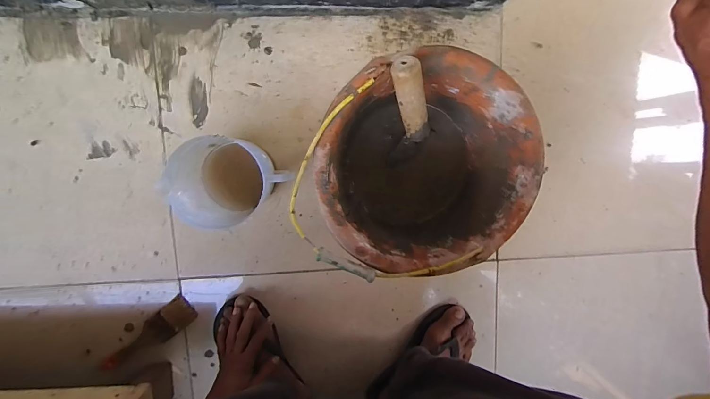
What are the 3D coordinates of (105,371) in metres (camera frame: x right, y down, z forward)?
(-0.441, 0.305, 0.574)

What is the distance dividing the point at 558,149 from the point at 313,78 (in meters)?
0.47

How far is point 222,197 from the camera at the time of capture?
524 millimetres

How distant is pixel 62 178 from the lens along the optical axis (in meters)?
0.54

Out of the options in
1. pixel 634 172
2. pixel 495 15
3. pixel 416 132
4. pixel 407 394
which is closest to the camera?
pixel 416 132

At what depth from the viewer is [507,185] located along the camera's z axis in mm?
454

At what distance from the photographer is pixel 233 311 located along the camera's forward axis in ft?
1.84

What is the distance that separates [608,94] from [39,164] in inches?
40.09

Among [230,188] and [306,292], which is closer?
[230,188]

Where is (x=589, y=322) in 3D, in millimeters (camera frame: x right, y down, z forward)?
(481, 253, 664)

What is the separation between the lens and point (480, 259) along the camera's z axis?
0.42 metres

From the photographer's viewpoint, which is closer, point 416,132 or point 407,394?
point 416,132

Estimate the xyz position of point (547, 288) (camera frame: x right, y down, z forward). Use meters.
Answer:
(0.379, 0.175, 0.639)

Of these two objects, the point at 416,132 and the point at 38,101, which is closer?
the point at 416,132

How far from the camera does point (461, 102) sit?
47.1 cm

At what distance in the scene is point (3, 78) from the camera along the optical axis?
513mm

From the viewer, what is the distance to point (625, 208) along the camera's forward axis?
613 millimetres

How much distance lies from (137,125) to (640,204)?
3.005ft

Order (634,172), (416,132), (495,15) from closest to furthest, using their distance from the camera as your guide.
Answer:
(416,132) < (495,15) < (634,172)

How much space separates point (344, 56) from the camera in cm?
55.6

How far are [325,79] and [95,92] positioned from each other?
37.1 centimetres

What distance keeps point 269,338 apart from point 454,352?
333mm

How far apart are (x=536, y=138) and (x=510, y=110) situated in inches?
1.91
